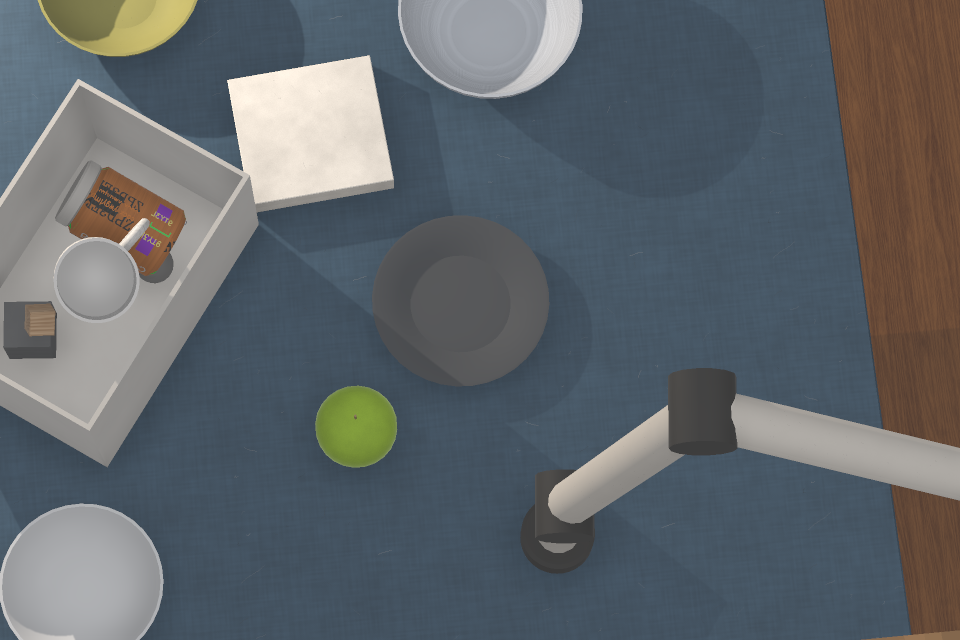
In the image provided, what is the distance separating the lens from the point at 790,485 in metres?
3.02

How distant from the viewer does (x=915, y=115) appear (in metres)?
3.77

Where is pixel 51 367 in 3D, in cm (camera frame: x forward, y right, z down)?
(303.0, -44.1, 4.9)

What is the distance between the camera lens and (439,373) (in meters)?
3.02

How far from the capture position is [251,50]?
312.6cm

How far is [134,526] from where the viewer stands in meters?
2.95

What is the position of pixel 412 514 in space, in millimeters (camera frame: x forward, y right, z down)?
(3001, -69, 198)

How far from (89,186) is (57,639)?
17.90 inches

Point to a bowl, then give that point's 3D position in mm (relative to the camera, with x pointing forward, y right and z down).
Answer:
(81, 577), at (2974, -403, 260)

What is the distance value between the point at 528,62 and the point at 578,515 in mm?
576

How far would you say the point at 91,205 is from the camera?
2934mm

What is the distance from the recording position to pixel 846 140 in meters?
3.75

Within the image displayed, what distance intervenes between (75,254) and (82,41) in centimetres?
27.4

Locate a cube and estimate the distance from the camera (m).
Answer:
(39,319), 2.958 m

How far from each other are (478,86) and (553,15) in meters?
0.11

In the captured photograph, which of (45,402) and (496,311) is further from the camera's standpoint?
(496,311)

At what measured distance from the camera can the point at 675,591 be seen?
2987 mm

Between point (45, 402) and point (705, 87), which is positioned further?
point (705, 87)
